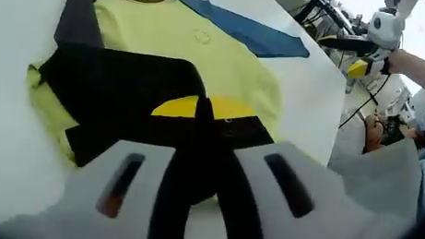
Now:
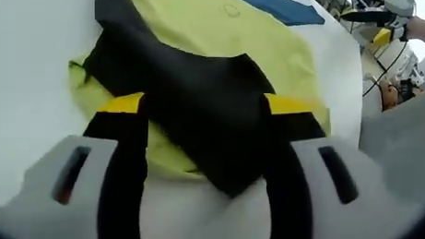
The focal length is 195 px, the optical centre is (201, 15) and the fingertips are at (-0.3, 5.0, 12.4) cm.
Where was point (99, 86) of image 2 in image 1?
[50, 92]
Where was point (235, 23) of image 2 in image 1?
[202, 51]
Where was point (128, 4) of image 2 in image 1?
[93, 22]
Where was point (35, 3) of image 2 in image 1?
[13, 6]
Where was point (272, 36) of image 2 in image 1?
[239, 67]
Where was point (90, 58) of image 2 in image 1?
[45, 66]
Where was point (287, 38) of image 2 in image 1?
[255, 71]
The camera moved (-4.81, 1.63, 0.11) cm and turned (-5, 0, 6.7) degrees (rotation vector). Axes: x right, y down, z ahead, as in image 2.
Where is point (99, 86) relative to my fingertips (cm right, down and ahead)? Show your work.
Match in image 1: (50, 92)
Lens distortion: too large to triangulate
Estimated depth ≈ 13.4 cm
Right of the camera ≈ -8.3 cm
Down from the camera ≈ 5.7 cm
From the fingertips = (right, down, depth) − fingertips = (-8.3, 5.7, 13.4) − (-0.3, 5.0, 12.4) = (-8.0, 0.7, 1.0) cm
Between the fingers? no
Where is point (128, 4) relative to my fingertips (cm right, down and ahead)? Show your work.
Match in image 1: (93, 22)
Lens distortion: too large to triangulate
Estimated depth ≈ 20.5 cm
Right of the camera ≈ -8.1 cm
Down from the camera ≈ -1.2 cm
From the fingertips = (right, down, depth) − fingertips = (-8.1, -1.2, 20.5) − (-0.3, 5.0, 12.4) = (-7.8, -6.2, 8.1) cm
Between the fingers? no
